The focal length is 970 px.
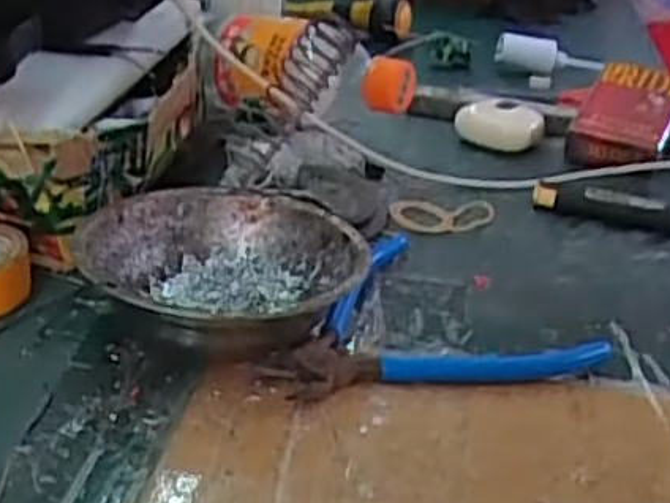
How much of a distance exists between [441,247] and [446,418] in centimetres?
15.2

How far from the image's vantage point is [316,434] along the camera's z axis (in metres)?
0.377

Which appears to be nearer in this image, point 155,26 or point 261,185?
point 261,185

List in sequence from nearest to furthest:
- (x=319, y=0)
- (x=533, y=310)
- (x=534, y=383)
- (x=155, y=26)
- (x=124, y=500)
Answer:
(x=124, y=500), (x=534, y=383), (x=533, y=310), (x=155, y=26), (x=319, y=0)

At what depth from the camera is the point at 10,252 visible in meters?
0.456

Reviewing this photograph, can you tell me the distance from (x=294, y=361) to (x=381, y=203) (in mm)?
183

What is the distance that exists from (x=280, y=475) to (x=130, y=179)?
0.201 meters

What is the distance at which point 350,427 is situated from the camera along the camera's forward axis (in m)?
0.383

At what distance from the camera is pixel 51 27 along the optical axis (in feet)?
1.694

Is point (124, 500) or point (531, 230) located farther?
point (531, 230)

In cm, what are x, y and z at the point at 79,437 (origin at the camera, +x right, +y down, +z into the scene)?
(-9.8, 7.2, 36.9)

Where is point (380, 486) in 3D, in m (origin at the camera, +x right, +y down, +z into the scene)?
(0.016, 0.085, 0.355)

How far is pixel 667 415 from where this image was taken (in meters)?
0.408

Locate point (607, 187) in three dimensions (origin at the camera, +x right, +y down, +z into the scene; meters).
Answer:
(0.159, -0.037, 0.587)

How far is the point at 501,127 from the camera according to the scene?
25.59 inches

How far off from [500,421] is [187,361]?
0.131 meters

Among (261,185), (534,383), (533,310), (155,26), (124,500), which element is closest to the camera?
(124,500)

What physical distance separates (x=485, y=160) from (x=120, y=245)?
0.889 ft

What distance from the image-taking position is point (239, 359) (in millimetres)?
406

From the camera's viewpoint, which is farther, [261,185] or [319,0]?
[319,0]

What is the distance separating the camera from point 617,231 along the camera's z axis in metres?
0.557

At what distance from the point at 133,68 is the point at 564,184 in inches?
10.26

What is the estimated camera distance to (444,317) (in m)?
0.468
